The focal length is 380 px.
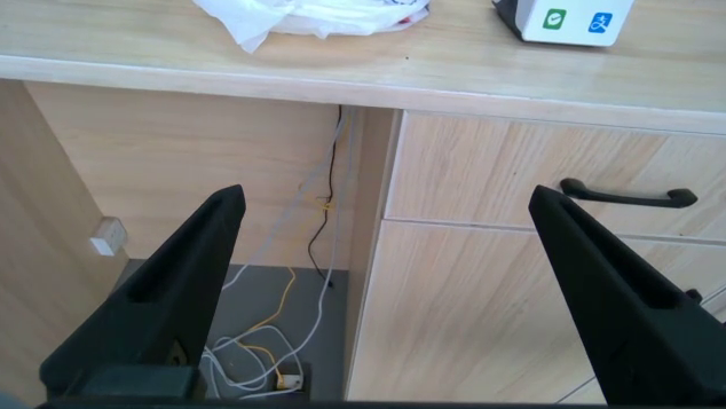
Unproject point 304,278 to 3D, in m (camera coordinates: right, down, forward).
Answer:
(-0.195, 0.247, 1.230)

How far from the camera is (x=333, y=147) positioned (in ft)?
2.983

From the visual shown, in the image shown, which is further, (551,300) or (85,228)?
(85,228)

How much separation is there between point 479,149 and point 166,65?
259 millimetres

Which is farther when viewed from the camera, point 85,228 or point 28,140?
point 85,228

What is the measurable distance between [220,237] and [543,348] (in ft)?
2.231

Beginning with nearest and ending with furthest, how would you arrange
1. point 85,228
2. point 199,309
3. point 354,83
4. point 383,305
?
point 199,309 → point 354,83 → point 383,305 → point 85,228

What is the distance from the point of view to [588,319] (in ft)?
0.316

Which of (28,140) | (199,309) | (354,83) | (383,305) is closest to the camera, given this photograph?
(199,309)

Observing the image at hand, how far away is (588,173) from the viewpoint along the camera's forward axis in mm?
349

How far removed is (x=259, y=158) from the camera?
0.953 metres

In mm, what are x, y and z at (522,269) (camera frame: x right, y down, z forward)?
(205, 84, 479)

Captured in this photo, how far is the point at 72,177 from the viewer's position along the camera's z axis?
3.213 feet

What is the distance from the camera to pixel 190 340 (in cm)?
8.5

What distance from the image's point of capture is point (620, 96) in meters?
0.298

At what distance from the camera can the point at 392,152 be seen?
0.332 m

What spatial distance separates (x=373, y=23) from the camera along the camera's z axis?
0.315 meters

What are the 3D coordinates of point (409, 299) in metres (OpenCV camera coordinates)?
(0.065, 0.136, 0.530)

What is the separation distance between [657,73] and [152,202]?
1156 mm

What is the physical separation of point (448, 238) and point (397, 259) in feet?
0.228

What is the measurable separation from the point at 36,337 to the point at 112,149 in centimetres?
49.6

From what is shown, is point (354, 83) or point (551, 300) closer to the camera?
point (354, 83)

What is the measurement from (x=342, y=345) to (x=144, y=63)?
99.0cm
